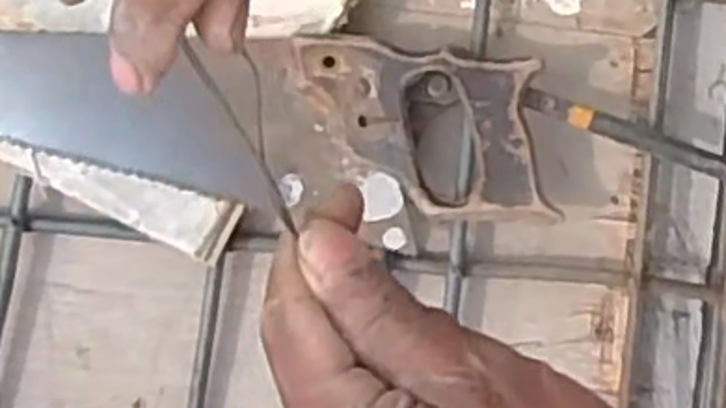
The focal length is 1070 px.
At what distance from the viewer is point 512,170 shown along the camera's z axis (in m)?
0.605

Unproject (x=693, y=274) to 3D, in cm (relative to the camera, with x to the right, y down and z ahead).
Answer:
(20.5, 4.4, 65.6)

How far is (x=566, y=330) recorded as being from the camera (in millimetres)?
646

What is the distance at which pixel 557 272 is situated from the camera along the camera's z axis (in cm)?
63.4

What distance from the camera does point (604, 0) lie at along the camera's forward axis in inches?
25.62

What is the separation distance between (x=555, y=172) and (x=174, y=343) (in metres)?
0.254

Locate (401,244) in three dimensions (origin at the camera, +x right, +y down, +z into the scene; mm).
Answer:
(23, 23, 626)

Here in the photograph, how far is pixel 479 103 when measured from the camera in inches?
23.71

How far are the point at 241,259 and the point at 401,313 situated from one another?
40.0 centimetres

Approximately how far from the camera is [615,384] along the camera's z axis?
63.9 centimetres

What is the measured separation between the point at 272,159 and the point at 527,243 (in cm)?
16.3

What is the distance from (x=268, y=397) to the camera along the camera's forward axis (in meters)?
0.662

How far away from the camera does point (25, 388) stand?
2.234 feet

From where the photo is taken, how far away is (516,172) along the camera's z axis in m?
0.605

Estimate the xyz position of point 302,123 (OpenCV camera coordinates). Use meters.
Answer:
(-0.034, -0.047, 0.621)
